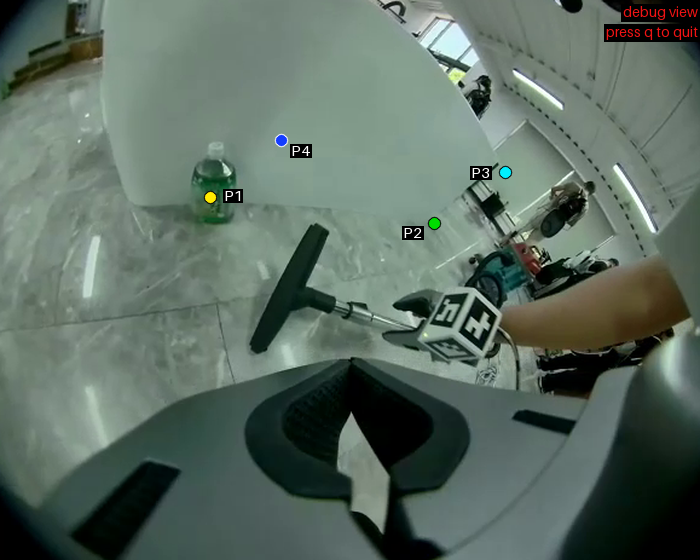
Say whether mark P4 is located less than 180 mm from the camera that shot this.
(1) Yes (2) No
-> 2
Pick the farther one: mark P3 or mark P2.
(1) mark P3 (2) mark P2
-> 1
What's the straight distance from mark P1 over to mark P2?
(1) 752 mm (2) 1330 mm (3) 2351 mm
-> 2
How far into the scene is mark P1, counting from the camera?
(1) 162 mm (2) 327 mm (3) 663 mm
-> 2
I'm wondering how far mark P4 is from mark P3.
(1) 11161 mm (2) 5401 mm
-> 2
